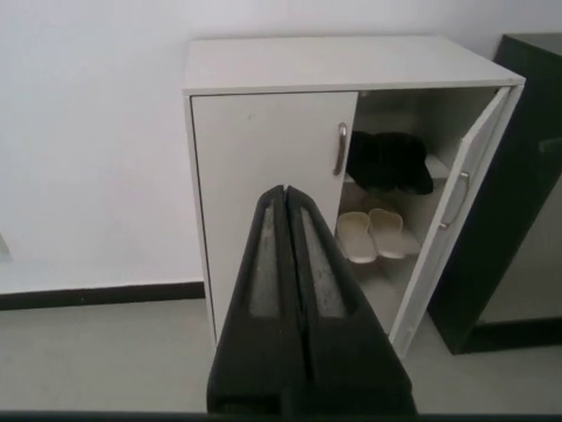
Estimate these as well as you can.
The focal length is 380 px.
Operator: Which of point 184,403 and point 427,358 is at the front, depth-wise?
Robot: point 184,403
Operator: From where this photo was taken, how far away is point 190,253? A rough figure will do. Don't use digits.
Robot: one hundred twelve centimetres
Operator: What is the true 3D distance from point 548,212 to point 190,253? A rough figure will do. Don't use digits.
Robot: eighty-seven centimetres
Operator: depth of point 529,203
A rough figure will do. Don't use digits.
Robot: eighty-one centimetres
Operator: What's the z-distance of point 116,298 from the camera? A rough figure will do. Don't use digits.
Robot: one hundred seventeen centimetres
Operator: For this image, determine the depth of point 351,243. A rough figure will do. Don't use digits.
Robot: ninety-three centimetres
